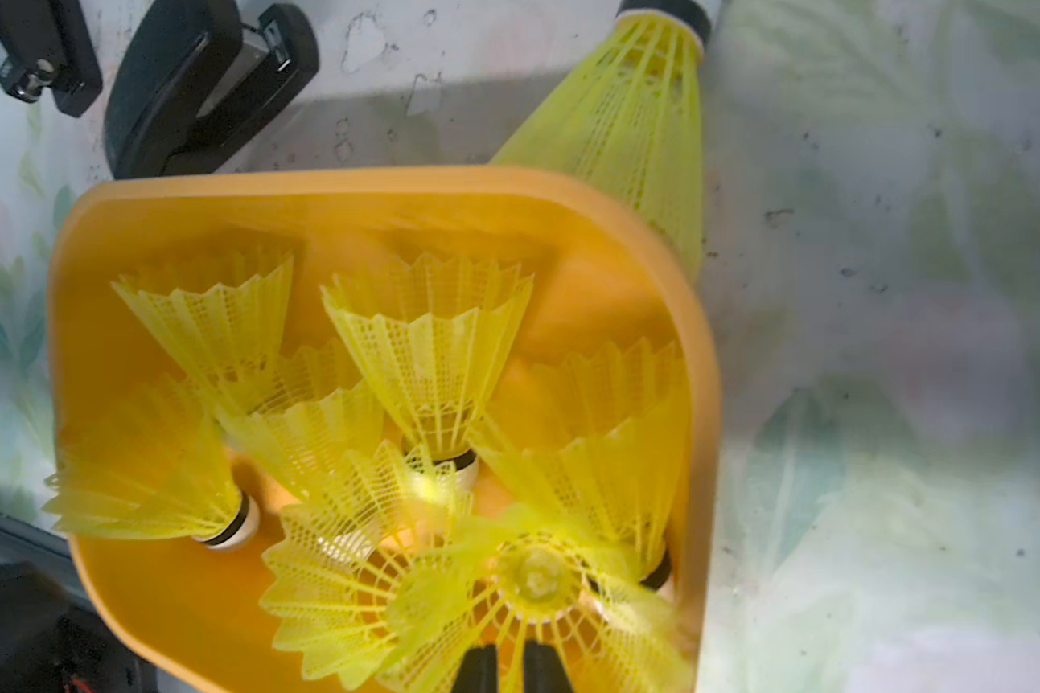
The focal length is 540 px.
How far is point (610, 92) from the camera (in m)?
0.133
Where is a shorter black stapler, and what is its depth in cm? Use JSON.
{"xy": [207, 78], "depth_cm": 20.4}
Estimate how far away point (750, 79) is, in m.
0.157
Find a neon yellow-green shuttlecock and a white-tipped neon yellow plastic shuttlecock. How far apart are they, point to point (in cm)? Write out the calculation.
Neon yellow-green shuttlecock: at (427, 319), depth: about 15.0 cm
White-tipped neon yellow plastic shuttlecock: at (341, 564), depth: about 18.2 cm
Difference in the image plane: about 8.2 cm
Depth difference = 18.2 - 15.0 = 3.2 cm
Straight-line distance = sqrt(difference in the image plane^2 + depth difference^2) = sqrt(8.2^2 + 3.2^2) = 8.8 cm
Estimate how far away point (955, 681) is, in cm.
15.0
